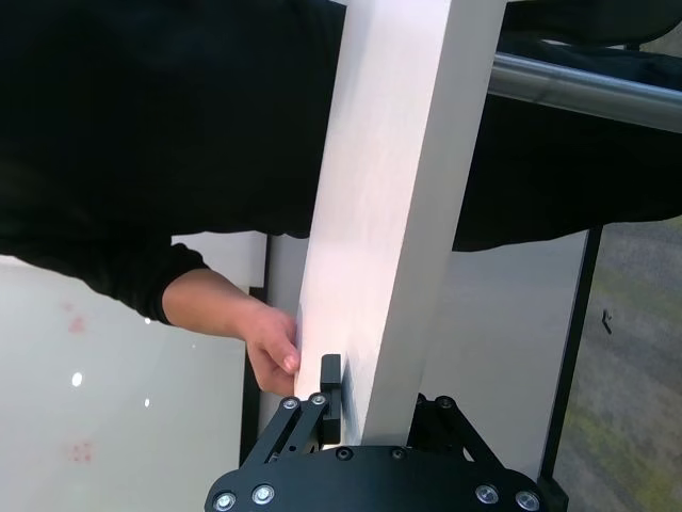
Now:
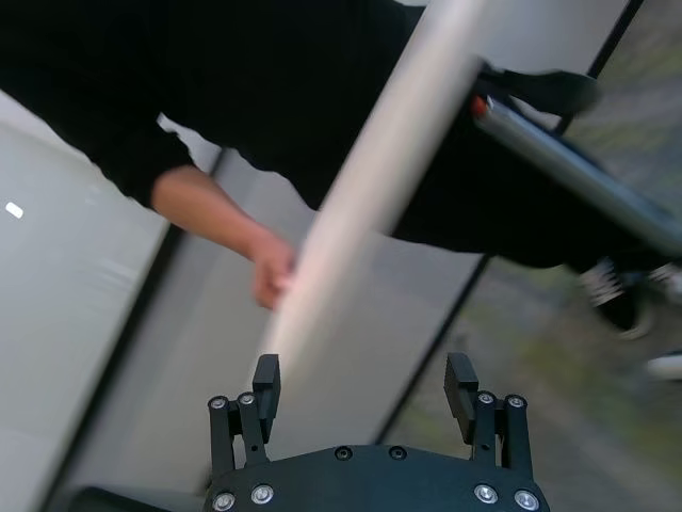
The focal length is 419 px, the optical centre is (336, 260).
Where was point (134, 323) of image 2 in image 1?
[254, 409]
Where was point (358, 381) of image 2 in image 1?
[500, 397]
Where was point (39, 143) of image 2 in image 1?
hidden
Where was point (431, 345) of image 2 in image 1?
[569, 332]
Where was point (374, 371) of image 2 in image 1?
[514, 381]
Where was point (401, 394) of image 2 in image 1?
[555, 396]
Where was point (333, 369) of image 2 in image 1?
[467, 393]
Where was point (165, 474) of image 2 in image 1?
out of view
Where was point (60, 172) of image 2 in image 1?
hidden
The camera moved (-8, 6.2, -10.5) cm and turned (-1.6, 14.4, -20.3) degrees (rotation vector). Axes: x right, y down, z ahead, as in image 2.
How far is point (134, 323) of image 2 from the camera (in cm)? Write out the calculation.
Match in image 1: (254, 409)
Lens distortion: small
Without the rotation = (254, 409) rotated by (1.6, -14.4, 20.3) degrees = (89, 350)
Disparity in x = 89 − 134 = -45 px
Pixels from centre = 89 − 336 = -247 px
Depth = (focal length × move right − pixels from centre × move ahead) ÷ disparity = (419 × (-8) − (-247) × (-10.5)) ÷ (-45) = (-3352 − 2593.5) ÷ (-45) = -5945.5 ÷ (-45) = 132.1 cm
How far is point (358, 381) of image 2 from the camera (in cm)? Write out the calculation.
Match in image 1: (500, 397)
Lens distortion: small
Without the rotation = (500, 397) rotated by (1.6, -14.4, 20.3) degrees = (337, 406)
Disparity in y = 406 − 381 = 25 px
Pixels from centre = 406 − 260 = 146 px
Depth = (focal length × move down − pixels from centre × move ahead) ÷ disparity = (419 × 6.2 − 146 × (-10.5)) ÷ 25 = (2597.8 − (-1533)) ÷ 25 = 4130.8 ÷ 25 = 165.2 cm
